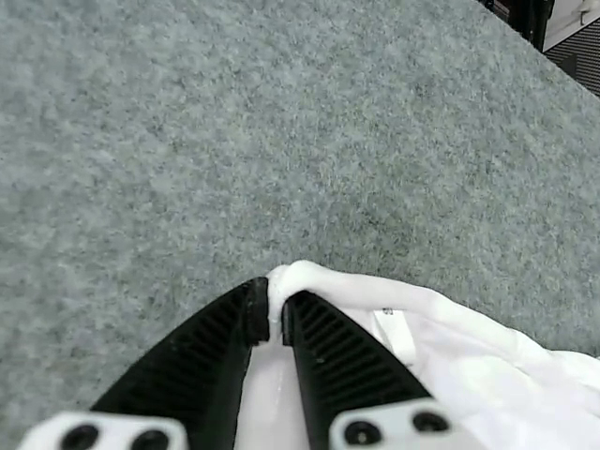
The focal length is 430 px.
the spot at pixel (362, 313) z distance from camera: 6 inches
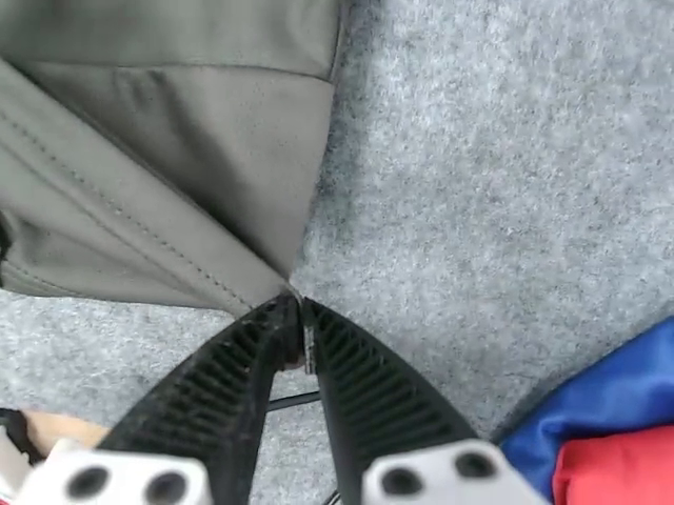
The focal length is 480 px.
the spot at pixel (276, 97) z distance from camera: 6 inches
